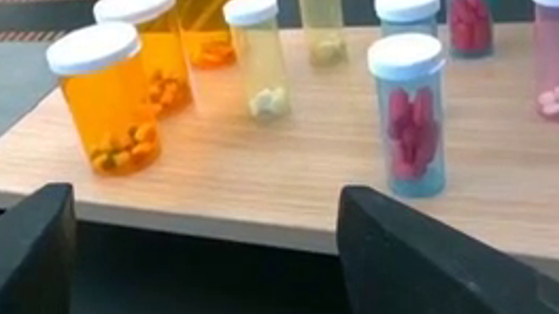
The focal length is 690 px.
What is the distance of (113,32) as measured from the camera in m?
0.333

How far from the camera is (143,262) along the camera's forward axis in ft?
1.102

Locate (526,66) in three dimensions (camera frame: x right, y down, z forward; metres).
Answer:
(0.119, -0.046, 0.365)

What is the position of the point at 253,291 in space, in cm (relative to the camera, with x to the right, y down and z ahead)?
(-1.3, 5.9, 31.1)

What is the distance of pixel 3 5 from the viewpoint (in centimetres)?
263.9

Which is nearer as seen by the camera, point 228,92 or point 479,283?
point 479,283

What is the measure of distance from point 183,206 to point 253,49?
0.094 m

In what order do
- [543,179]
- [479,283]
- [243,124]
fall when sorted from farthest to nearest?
[243,124] → [543,179] → [479,283]

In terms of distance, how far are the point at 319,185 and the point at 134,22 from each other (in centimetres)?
13.4

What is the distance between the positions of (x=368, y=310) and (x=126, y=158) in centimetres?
25.9

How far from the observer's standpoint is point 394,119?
0.912 feet

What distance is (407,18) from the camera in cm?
31.1

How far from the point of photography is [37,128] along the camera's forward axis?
40.2 centimetres

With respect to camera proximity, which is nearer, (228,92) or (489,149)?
(489,149)

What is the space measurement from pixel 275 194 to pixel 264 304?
0.047 meters

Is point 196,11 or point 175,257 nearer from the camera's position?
point 175,257

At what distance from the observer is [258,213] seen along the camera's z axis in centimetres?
30.2

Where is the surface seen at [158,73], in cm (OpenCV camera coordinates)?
(-6.8, -4.7, 37.7)

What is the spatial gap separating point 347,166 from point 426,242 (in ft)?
0.762

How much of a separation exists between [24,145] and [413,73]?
233mm

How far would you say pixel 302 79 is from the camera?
395mm

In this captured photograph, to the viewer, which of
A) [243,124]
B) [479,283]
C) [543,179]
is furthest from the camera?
[243,124]

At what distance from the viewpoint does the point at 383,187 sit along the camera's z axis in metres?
0.304
